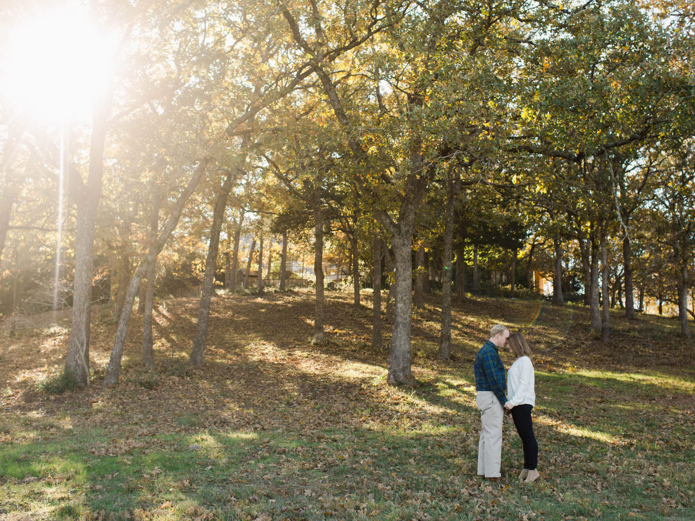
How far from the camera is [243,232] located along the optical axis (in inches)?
1086

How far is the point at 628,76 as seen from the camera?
9.74 m

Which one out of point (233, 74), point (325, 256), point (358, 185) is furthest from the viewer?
point (325, 256)

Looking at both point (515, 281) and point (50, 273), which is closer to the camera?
point (50, 273)

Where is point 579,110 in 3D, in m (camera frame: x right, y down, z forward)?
(4.79, -3.11, 9.74)

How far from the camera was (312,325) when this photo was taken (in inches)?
1011

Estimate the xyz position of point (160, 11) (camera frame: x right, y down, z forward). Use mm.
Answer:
(-5340, -7092, 13430)

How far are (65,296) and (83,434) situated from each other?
9.20 meters

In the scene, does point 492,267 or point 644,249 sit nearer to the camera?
point 644,249

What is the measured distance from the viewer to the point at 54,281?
67.6 ft

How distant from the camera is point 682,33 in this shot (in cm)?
1068

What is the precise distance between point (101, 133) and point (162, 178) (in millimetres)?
2225

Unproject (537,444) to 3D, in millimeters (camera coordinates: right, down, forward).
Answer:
(3006, 2901, 7449)

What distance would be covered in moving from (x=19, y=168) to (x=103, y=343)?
29.8 ft

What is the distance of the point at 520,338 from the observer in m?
5.84

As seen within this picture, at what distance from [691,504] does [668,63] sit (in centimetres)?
846

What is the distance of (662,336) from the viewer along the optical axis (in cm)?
2238

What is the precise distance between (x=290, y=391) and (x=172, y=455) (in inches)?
246

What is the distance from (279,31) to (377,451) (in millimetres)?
11862

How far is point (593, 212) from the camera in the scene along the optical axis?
1823cm

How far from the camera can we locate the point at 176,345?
22.2 meters

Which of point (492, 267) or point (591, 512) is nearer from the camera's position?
point (591, 512)

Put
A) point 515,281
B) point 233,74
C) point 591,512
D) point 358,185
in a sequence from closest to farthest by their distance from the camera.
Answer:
point 591,512 → point 358,185 → point 233,74 → point 515,281
